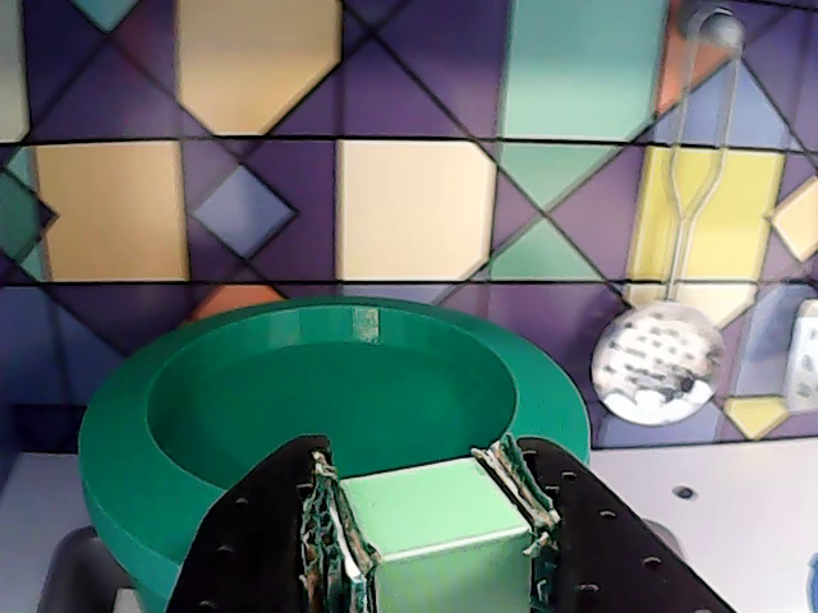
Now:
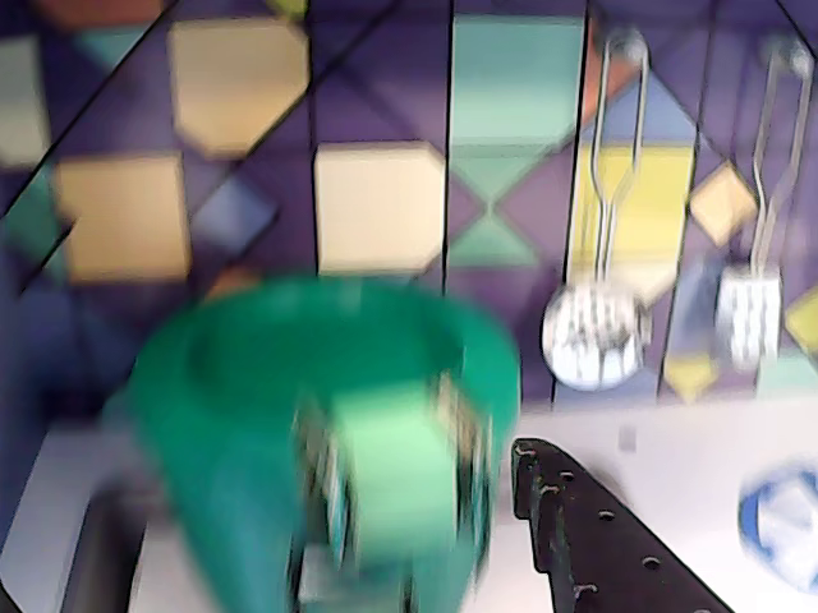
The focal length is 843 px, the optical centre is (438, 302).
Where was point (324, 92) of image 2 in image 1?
[354, 68]
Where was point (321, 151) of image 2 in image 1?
[348, 140]
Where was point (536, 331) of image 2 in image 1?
[587, 356]
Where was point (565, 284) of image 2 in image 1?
[626, 304]
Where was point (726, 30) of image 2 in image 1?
out of view
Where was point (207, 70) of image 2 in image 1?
[215, 37]
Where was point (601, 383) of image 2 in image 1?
[660, 417]
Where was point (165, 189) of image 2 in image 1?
[161, 178]
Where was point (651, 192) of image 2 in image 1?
[730, 202]
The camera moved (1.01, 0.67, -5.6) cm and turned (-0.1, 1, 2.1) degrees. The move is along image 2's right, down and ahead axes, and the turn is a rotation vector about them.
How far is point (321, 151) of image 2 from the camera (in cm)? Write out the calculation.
In image 1: (348, 140)
Lens distortion: small
With the camera's turn undone = (348, 140) rotated by (0.1, -1, -2.1) degrees = (327, 142)
Shift in y = 142 - 151 = -9 px, too small to triangulate
Depth: about 34.4 cm
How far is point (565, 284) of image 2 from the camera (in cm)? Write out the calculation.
In image 1: (626, 304)
Lens distortion: small
With the camera's turn undone = (626, 304) rotated by (0.1, -1, -2.1) degrees = (611, 296)
Shift in x = 611 - 565 = 46 px
Pixels from centre = 611 - 438 = 173 px
Depth = (focal length * move right - pixels from centre * move ahead) / shift = (843 * 1.01 - 173 * (-5.6)) / 46 = (851.43 - (-968.8)) / 46 = 1820.23 / 46 = 39.6 cm
